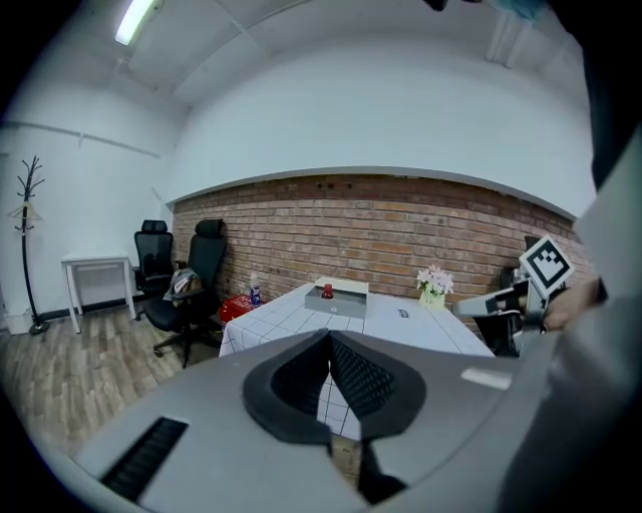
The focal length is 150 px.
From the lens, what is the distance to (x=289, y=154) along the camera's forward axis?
820mm

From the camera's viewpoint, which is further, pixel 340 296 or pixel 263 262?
pixel 263 262

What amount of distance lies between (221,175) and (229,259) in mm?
721

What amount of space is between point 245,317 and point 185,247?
1.86 meters

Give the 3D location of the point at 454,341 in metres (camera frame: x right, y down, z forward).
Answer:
(0.422, 0.273, 0.355)

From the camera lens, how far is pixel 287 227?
1001 mm

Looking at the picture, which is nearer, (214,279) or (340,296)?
(340,296)

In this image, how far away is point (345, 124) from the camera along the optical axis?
697 millimetres

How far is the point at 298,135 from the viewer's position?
2.608 feet

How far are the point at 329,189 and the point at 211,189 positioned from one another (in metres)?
1.12

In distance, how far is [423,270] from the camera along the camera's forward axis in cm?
74.2

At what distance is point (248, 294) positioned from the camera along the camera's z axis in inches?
45.55

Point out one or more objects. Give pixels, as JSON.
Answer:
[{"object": "box", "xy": [337, 301]}]

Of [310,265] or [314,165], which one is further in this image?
[310,265]

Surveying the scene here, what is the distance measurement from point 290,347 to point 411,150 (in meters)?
0.91

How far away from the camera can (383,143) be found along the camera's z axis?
0.64 meters

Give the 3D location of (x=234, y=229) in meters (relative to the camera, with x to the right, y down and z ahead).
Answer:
(-0.761, -0.226, 1.179)

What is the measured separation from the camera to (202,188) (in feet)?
3.74
